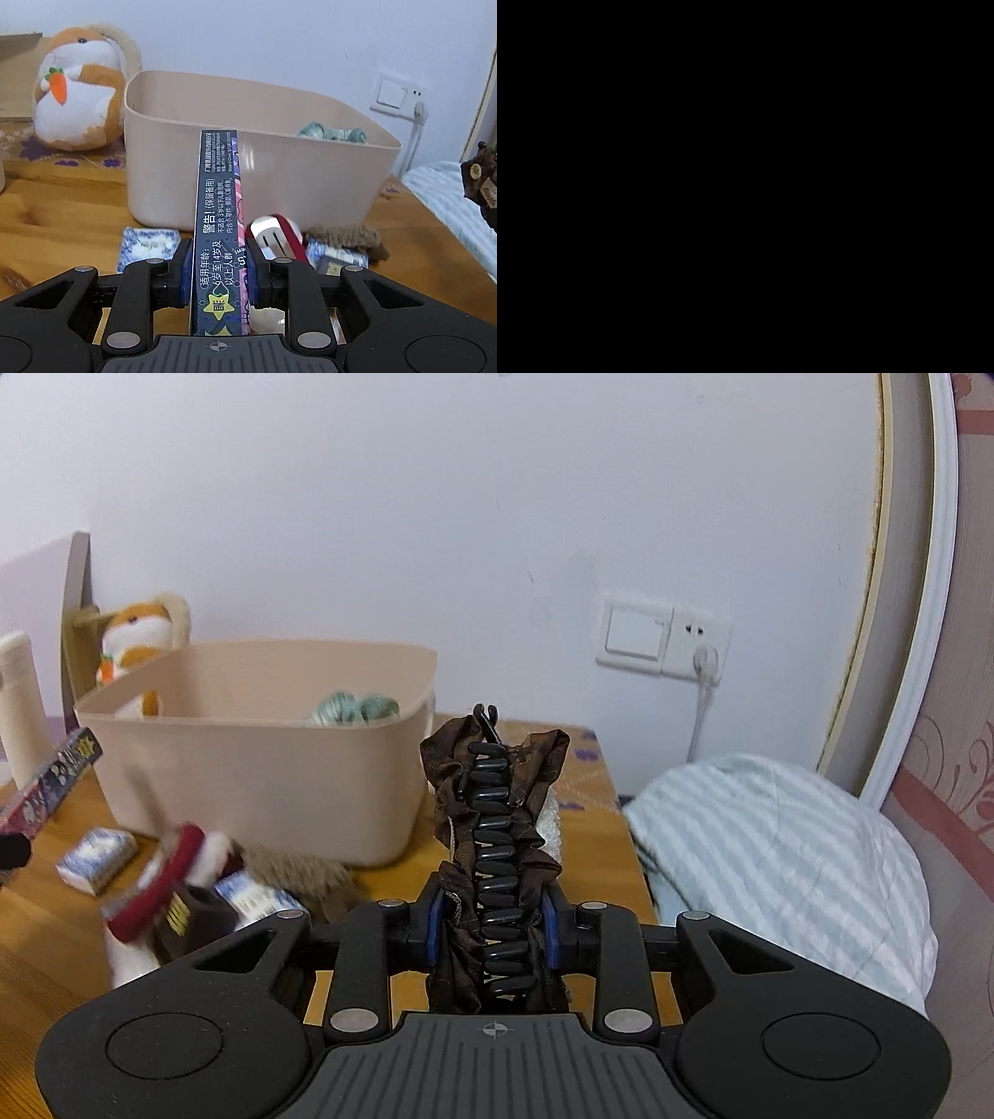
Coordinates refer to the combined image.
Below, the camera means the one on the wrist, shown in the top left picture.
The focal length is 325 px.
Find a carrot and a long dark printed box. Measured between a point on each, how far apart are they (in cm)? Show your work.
Carrot: pixel (59, 86), depth ≈ 35.9 cm
Long dark printed box: pixel (218, 215), depth ≈ 14.2 cm
Offset in the image plane ≈ 23.3 cm
Depth offset = 35.9 − 14.2 = 21.7 cm
Straight-line distance = √(offset in the image plane² + depth offset²) = √(23.3² + 21.7²) = 31.8 cm
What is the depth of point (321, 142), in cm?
26.8
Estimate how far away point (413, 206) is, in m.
0.454
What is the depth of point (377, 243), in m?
0.290
